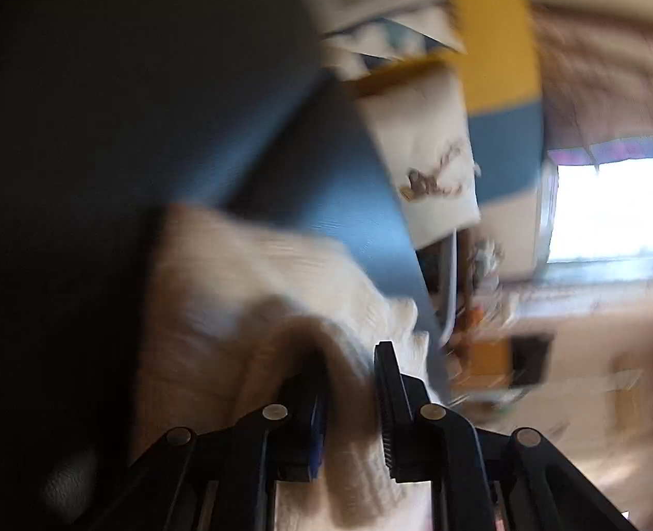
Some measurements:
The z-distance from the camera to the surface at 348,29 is 48 cm.
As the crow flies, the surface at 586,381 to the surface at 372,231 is 334 cm.
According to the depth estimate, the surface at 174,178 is 10 cm from the camera.
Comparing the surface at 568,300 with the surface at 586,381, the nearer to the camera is the surface at 568,300.
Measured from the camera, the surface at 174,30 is 9 cm away.
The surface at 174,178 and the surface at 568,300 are 191 cm apart.
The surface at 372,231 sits 27 cm from the camera.
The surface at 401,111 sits 63 cm from the camera.
